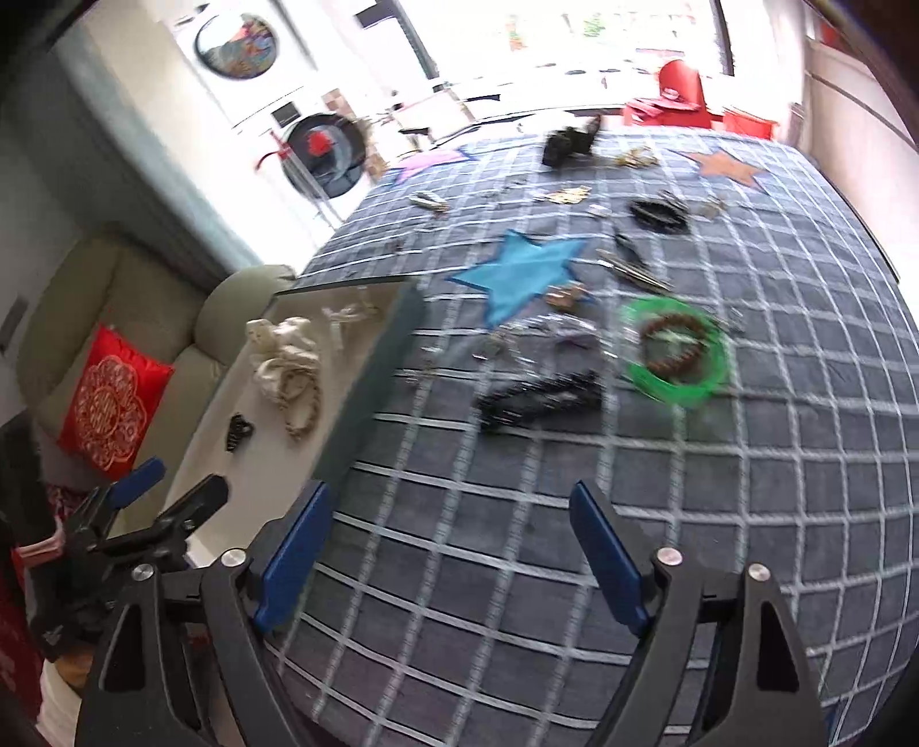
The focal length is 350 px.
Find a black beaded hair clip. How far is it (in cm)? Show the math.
Position in the image: (563, 392)
Edge pixels: (479, 411), (601, 386)
Size in pixels = √((601 − 479)² + (411 − 386)²) = 125 px
Actual size ≈ 7.8 cm
Distance from the camera = focal length × actual size ÷ size in pixels = 350 × 7.8 ÷ 125 = 21.8 cm
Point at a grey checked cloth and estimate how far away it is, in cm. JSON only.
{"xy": [454, 618], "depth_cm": 16.6}
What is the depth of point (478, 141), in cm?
52.4
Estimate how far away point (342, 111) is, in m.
1.494
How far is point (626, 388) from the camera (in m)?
0.199
